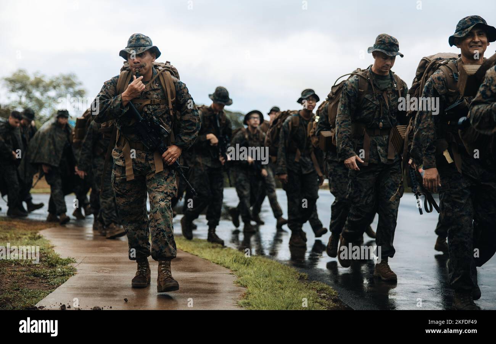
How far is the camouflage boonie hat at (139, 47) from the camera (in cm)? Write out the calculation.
Opposite edges: (119, 54), (160, 52)
True size ≈ 39.9 cm
Size in the image = √((160 − 119)² + (54 − 52)²) = 41 px
Focal length ≈ 610 px
Depth = focal length × true size / size in the image = 610 × 39.9 / 41 = 593.6 cm
